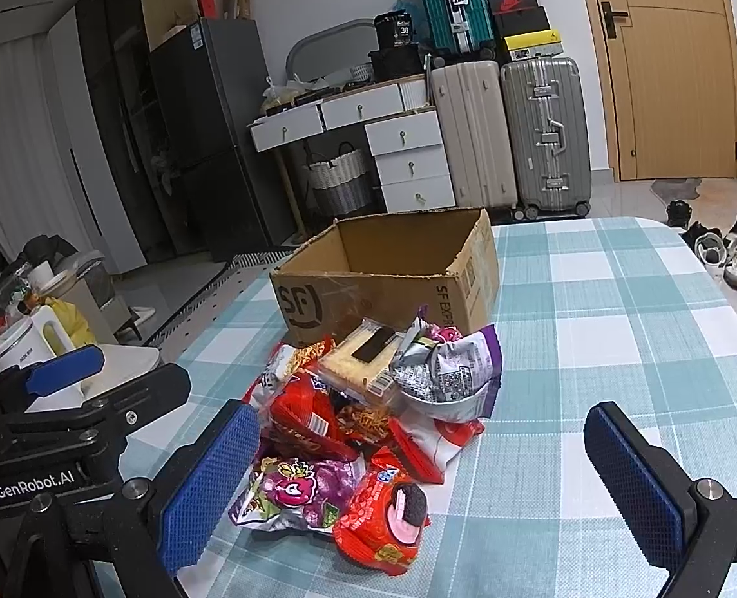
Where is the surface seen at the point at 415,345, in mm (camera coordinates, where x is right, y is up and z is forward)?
(33, -33, 275)

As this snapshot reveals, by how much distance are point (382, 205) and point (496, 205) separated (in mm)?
741

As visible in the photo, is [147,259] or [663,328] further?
[147,259]

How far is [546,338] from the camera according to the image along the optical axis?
40.0 cm

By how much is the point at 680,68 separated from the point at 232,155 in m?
2.871

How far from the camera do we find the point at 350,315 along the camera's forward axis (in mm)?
412

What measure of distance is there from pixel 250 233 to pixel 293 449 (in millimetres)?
2309

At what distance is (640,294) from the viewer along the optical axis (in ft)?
1.341

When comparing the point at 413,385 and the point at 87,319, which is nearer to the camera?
the point at 413,385

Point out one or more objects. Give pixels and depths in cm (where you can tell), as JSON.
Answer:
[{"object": "silver-purple bag", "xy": [449, 372], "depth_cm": 27.0}, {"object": "red cookie pack", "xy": [384, 513], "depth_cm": 24.3}, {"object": "purple candy bag", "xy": [294, 494], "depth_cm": 27.6}, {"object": "box", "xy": [397, 275]}]

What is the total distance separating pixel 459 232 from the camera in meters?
0.487

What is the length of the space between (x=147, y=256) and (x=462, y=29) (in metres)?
2.886

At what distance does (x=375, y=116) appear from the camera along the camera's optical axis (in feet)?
6.830

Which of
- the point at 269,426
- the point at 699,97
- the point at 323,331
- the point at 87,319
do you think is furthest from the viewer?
the point at 699,97

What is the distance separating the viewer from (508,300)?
1.582ft

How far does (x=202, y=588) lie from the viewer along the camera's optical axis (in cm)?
25.2

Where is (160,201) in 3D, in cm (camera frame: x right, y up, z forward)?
(-157.8, 71.0, 261.8)

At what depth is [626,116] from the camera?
1.967 meters
